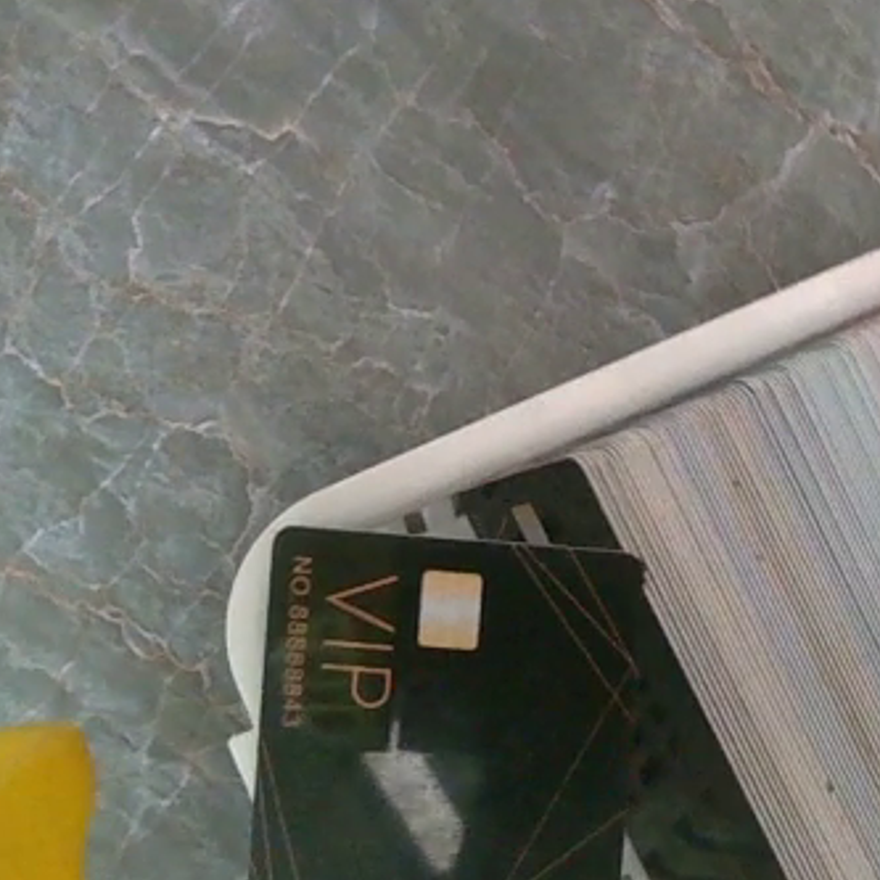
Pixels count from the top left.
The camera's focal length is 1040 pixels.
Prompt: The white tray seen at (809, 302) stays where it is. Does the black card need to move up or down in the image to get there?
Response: up

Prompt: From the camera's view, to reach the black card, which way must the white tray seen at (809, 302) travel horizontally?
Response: left

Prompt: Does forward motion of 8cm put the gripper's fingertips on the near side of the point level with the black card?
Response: no

